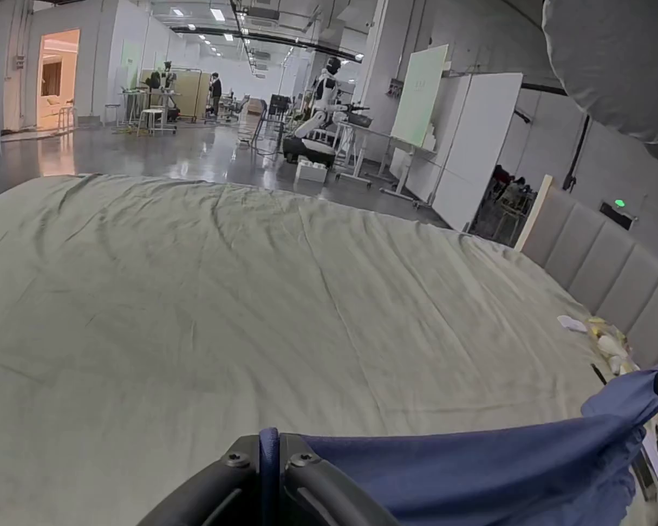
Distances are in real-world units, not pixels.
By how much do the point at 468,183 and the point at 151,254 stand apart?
3.151 metres

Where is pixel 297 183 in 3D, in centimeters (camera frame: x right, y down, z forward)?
(-32.2, -85.8, 326.1)

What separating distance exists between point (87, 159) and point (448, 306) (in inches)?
158.78

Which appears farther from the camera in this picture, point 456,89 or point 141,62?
point 141,62

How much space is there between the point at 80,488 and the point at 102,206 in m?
0.620

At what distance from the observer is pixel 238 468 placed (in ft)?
0.238

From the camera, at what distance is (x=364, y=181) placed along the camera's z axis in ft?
13.125

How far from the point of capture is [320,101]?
12.116 ft

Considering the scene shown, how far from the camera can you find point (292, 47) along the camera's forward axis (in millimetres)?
5903

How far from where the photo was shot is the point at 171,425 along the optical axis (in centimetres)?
22.0

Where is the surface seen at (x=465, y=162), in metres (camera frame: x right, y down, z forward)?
(1.477, -1.089, 3.052)

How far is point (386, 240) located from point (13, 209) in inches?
37.21

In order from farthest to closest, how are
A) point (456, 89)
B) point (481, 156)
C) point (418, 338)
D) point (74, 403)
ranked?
point (456, 89) → point (481, 156) → point (418, 338) → point (74, 403)

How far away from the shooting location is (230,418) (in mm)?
249

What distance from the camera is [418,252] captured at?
2.623ft

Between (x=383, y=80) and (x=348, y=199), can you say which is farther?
(x=383, y=80)

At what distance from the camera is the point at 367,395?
329 millimetres

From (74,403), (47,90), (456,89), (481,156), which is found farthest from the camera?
(47,90)

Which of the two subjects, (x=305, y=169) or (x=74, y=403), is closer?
(x=74, y=403)

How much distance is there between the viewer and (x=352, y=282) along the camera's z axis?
21.72 inches

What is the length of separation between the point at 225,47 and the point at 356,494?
774.7 cm

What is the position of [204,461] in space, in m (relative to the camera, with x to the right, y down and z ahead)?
(-0.097, 0.163, 0.202)

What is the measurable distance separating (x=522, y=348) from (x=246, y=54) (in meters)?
7.468
